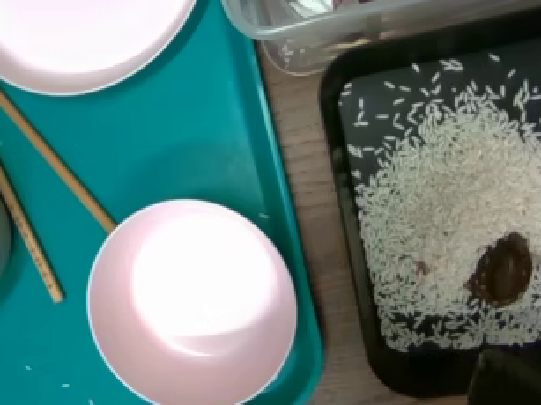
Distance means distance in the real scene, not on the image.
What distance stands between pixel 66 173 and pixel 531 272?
280mm

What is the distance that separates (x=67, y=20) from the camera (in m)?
0.355

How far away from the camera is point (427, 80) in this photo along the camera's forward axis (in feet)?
1.104

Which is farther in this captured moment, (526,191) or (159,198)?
(159,198)

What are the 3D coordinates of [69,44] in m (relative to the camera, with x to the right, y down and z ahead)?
(-0.131, -0.103, 0.355)

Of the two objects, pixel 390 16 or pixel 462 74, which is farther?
pixel 462 74

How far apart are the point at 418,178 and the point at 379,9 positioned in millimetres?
125

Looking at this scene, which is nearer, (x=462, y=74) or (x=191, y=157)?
(x=462, y=74)

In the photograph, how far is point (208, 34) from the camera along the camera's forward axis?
35.0 centimetres

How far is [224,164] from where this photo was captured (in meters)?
0.355

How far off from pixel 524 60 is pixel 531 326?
0.146 meters

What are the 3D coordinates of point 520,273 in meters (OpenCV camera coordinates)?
(0.131, 0.037, 0.327)

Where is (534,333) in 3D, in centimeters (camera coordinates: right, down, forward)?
(14.3, 7.1, 34.1)

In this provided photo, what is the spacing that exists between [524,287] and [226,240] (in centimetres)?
16.4

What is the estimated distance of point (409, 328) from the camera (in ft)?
1.142

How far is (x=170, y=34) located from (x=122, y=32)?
0.036 metres

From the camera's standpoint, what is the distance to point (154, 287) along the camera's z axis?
0.352 metres

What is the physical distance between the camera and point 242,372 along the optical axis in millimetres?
333

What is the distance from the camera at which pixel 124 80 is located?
358 mm

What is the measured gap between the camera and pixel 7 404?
385 millimetres

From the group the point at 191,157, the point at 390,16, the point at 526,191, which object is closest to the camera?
the point at 390,16

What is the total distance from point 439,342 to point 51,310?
0.244 meters

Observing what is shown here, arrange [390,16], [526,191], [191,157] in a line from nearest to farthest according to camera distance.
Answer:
[390,16]
[526,191]
[191,157]
